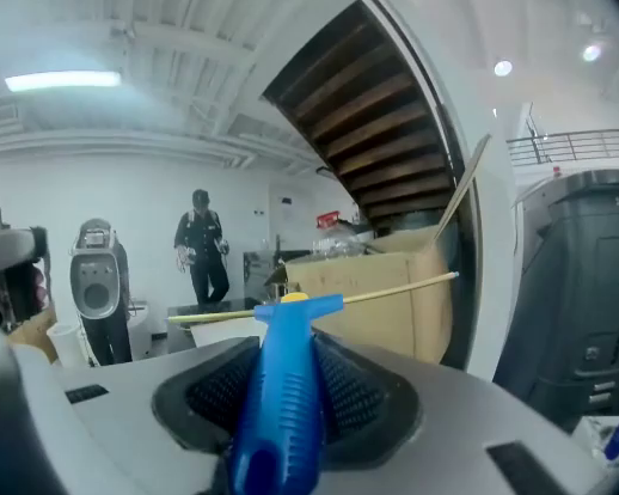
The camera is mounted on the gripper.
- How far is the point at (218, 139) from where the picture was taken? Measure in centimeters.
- 205.8 cm
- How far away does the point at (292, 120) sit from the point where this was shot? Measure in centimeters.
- 170.5 cm
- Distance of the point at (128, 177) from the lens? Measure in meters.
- 1.576 m
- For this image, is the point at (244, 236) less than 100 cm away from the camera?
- No
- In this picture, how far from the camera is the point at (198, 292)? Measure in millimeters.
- 1788 mm
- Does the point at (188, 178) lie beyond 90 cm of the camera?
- Yes
